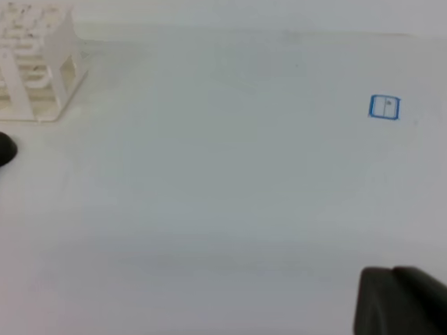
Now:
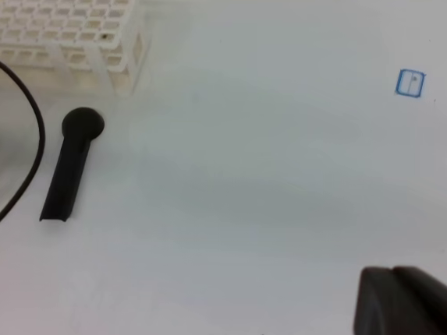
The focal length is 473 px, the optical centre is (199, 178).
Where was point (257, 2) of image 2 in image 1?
[208, 41]
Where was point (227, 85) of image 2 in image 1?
[174, 111]
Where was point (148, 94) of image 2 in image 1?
[78, 120]
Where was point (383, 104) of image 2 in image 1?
[357, 126]
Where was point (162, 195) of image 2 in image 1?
[84, 226]
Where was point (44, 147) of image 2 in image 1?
out of view
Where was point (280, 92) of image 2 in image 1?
[236, 117]
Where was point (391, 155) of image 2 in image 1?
[375, 177]
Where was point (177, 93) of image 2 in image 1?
[113, 118]
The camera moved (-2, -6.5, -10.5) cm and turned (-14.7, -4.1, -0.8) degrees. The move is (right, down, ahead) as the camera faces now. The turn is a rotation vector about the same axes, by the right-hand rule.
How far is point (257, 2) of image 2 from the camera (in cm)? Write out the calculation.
In image 1: (208, 41)
Lens distortion: small
With the camera's turn undone = (208, 41) rotated by (14.7, 4.1, 0.8) degrees = (248, -105)
Disparity in y = -105 - 2 = -107 px
Pixels from centre = -105 - 178 = -283 px
Depth = (focal length * move down - pixels from centre * move ahead) / disparity = (473 * (-6.5) - (-283) * (-10.5)) / (-107) = (-3074.5 - 2971.5) / (-107) = -6046 / (-107) = 56.5 cm
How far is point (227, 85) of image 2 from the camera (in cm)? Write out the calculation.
In image 1: (174, 111)
Lens distortion: small
With the camera's turn undone = (174, 111) rotated by (14.7, 4.1, 0.8) degrees = (209, -20)
Disparity in y = -20 - 85 = -105 px
Pixels from centre = -20 - 178 = -198 px
Depth = (focal length * move down - pixels from centre * move ahead) / disparity = (473 * (-6.5) - (-198) * (-10.5)) / (-105) = (-3074.5 - 2079) / (-105) = -5153.5 / (-105) = 49.1 cm
